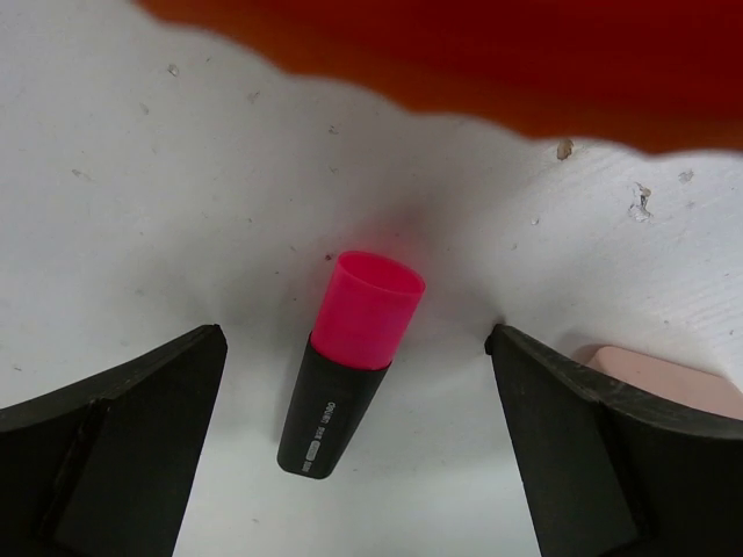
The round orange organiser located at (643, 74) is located ten centimetres from the end effector's fingertips.
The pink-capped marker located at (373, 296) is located three centimetres from the end effector's fingertips.
